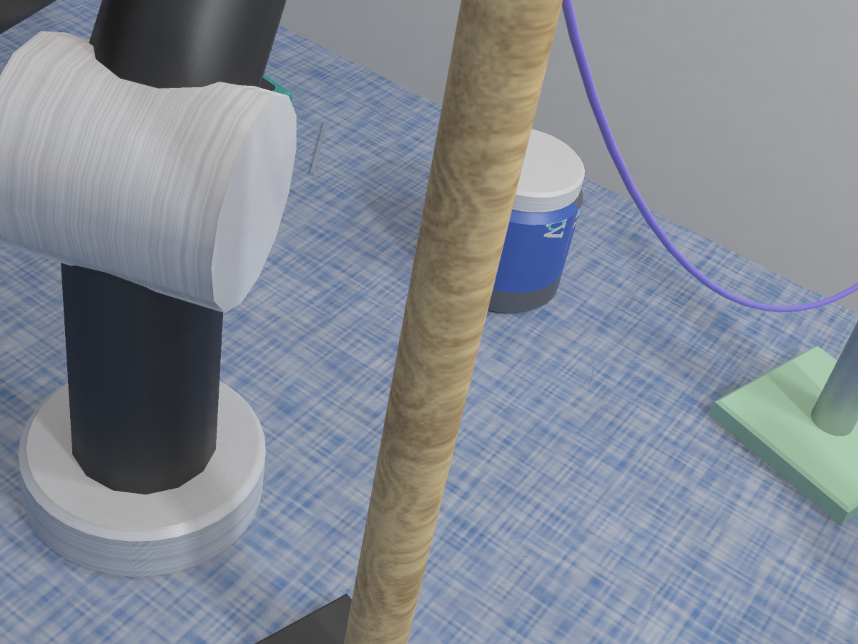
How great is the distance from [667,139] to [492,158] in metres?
0.87

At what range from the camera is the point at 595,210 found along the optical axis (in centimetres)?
88.7

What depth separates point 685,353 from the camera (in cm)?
77.8

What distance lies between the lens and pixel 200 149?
0.45 m

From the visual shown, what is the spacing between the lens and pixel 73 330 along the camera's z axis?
52.9 cm

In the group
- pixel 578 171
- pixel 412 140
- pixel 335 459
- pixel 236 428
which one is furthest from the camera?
pixel 412 140

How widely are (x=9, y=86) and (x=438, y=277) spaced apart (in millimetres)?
210

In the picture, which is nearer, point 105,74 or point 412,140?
point 105,74

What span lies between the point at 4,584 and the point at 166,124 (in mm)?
252

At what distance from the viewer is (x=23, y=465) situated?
0.59m

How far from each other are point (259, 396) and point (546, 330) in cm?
19.5

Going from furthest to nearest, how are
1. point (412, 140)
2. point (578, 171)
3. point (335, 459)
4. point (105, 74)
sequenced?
point (412, 140), point (578, 171), point (335, 459), point (105, 74)

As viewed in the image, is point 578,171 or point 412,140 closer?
point 578,171

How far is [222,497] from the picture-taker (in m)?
0.59

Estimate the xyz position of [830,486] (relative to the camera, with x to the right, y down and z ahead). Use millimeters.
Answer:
(229, 93, 685)

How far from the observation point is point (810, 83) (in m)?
1.05

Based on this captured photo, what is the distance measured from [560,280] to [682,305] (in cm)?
8.4

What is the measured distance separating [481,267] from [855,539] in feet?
1.37

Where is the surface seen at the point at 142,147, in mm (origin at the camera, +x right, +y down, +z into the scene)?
(-108, -66, 454)

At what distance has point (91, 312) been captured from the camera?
20.13 inches

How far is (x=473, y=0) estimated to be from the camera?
304 mm

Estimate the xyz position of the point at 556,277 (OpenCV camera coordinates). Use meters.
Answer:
(0.082, -0.028, 0.776)

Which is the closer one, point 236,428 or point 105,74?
point 105,74
